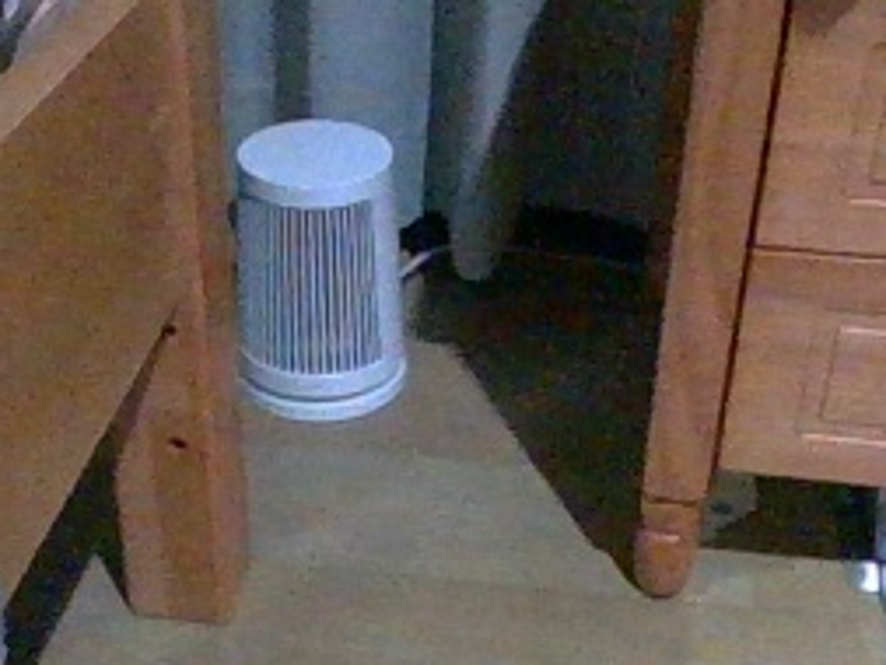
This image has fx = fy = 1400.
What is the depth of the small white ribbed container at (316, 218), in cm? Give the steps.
Physical span ≈ 21.2 cm
Edge pixels: (316, 120), (325, 417)
Apparent span = √((325 - 316)² + (417 - 120)²) = 297 px
Distance = focal length × physical span / apparent span = 1400 × 21.2 / 297 = 99.9 cm
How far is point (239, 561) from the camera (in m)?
0.848
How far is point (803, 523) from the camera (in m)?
0.904
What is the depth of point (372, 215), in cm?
95.4
